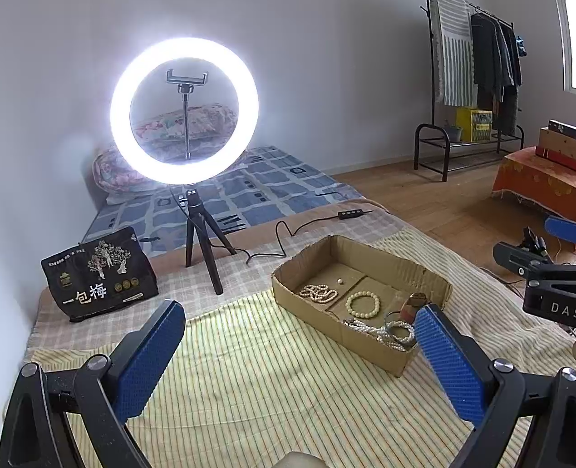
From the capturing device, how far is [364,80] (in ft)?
5.768

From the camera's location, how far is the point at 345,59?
1.636 metres

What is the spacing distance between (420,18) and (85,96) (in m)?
2.470

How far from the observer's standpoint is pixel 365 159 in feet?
6.804

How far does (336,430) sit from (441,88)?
209.2 centimetres

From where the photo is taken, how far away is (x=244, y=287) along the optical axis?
0.532m

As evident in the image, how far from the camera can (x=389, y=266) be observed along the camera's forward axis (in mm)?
474

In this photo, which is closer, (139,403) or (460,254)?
(139,403)

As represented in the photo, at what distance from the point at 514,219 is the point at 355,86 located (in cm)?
139.1

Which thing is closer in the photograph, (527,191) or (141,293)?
(141,293)

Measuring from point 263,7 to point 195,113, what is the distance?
90.7 centimetres

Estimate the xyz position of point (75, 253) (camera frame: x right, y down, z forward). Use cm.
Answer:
(-42.3, 4.2, 43.8)

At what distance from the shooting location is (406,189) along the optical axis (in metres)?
1.686

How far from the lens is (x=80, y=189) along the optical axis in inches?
36.27

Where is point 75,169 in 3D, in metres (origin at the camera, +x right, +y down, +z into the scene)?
(-0.875, -0.252, 0.882)

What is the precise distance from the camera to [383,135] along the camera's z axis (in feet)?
6.662

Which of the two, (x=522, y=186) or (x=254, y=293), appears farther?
(x=522, y=186)

